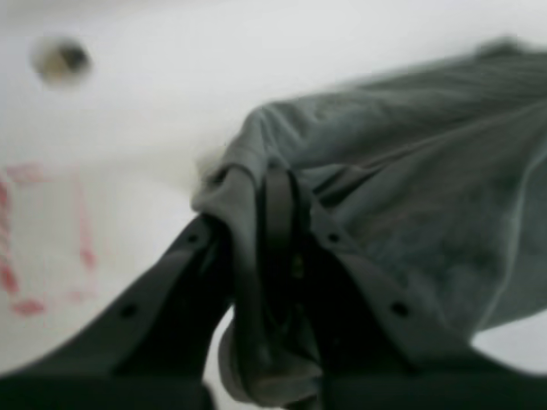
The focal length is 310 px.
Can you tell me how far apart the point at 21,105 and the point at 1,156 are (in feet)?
0.227

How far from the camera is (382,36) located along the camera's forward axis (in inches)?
15.74

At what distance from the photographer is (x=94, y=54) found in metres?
0.390

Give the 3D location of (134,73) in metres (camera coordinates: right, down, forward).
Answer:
(-0.174, -0.164, 0.383)

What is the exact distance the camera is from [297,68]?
0.387 m

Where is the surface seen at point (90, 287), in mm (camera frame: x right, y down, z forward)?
(-189, 86, 315)

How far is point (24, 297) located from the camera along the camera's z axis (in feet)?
1.022

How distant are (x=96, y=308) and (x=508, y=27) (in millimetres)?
599

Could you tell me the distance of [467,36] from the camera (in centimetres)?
40.1

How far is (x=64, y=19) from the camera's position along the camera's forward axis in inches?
15.93

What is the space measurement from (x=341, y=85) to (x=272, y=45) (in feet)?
0.336

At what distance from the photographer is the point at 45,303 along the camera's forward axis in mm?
310

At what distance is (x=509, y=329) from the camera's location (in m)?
0.312

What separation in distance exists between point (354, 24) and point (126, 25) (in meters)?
0.297

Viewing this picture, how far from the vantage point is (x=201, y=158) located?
0.354 meters

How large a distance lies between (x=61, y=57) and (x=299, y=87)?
30.6 centimetres

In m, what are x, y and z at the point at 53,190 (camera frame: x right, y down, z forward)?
(-0.248, -0.016, 0.342)

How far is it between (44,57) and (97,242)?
0.260 m
